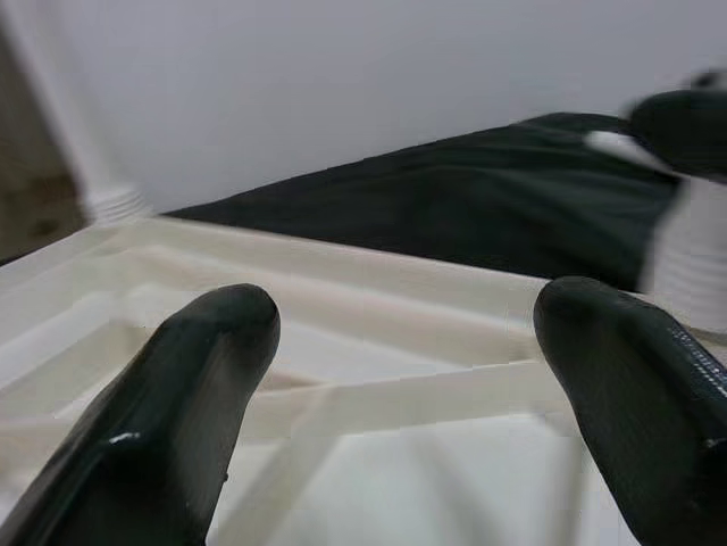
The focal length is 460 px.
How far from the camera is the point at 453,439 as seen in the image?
0.687 ft

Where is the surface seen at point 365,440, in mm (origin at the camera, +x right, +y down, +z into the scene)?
(2, 79, 219)

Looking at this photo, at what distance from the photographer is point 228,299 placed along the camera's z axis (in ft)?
0.28

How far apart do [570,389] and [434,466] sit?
131 millimetres

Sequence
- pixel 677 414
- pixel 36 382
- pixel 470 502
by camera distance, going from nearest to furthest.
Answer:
pixel 677 414
pixel 470 502
pixel 36 382

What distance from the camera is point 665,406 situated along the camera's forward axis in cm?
6.3

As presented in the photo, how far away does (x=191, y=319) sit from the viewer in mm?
75

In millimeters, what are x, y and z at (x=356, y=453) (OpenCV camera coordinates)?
(-2, 83, 215)

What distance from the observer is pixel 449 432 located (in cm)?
21.2

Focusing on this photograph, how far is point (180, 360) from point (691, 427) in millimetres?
69

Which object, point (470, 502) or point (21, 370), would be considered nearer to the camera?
point (470, 502)

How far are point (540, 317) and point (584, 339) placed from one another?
0.02 m

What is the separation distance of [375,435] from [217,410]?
162 mm

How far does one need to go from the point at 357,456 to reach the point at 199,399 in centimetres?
16.4

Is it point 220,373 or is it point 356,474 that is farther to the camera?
point 356,474

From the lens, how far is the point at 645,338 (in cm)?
6.9

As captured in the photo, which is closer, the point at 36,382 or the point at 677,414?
the point at 677,414

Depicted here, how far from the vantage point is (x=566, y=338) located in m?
0.09

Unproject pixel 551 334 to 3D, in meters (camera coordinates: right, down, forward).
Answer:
(0.039, 0.013, 0.095)

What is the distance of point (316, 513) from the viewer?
0.628 ft

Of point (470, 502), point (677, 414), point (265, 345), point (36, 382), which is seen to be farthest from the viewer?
point (36, 382)

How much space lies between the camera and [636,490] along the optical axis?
0.227 feet
